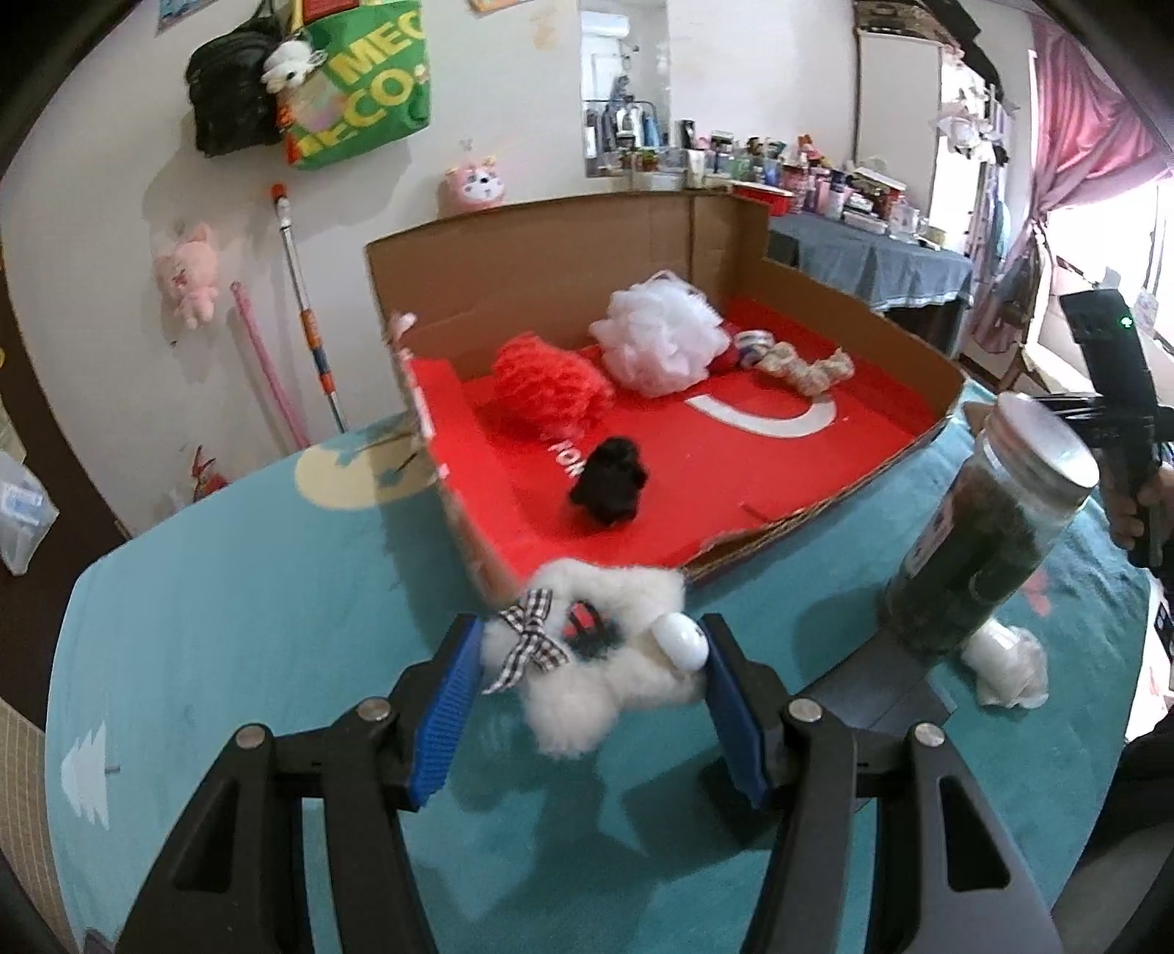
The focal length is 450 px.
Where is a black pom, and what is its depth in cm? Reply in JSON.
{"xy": [610, 481], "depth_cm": 22.5}
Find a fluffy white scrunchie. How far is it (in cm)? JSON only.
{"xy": [599, 653], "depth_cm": 11.7}
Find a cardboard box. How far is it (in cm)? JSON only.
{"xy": [544, 266], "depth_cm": 32.0}
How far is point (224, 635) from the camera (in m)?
0.19
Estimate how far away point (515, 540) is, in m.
0.21
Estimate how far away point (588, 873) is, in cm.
12.6
